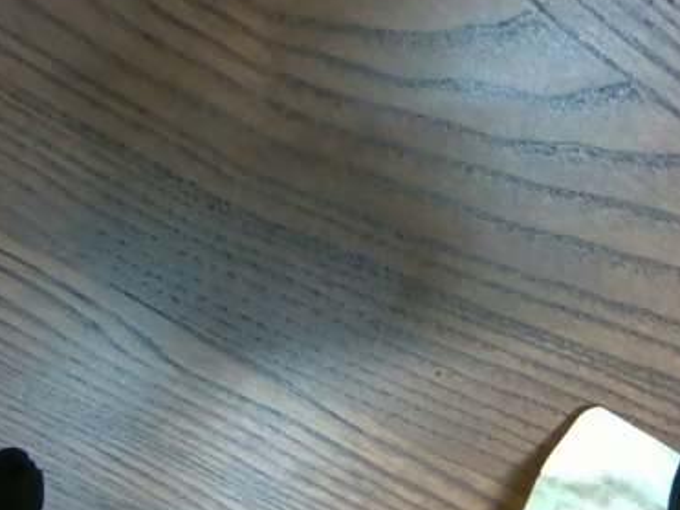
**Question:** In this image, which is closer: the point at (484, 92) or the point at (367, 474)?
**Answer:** The point at (484, 92)

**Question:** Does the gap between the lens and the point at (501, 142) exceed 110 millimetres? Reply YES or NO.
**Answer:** YES

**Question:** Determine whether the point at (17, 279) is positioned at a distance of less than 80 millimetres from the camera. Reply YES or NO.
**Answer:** NO

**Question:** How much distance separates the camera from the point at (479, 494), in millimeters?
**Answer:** Around 200 millimetres

